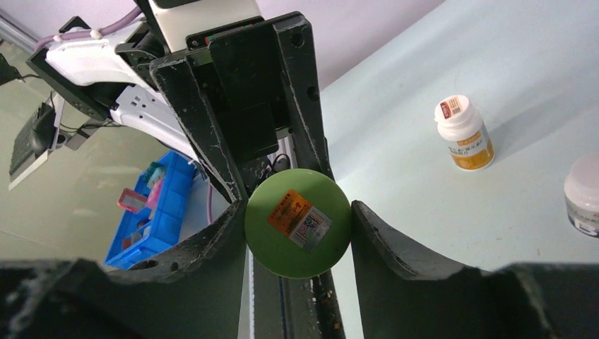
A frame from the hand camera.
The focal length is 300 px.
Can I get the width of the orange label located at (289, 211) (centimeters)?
1.2 centimeters
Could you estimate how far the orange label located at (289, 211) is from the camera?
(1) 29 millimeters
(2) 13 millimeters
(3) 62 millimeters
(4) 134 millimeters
4
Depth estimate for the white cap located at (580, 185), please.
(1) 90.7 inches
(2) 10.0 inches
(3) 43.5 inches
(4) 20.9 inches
2
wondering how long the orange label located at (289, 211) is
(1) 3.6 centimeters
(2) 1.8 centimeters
2
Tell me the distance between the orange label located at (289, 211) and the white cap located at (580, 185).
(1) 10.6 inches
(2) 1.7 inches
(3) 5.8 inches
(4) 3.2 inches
1
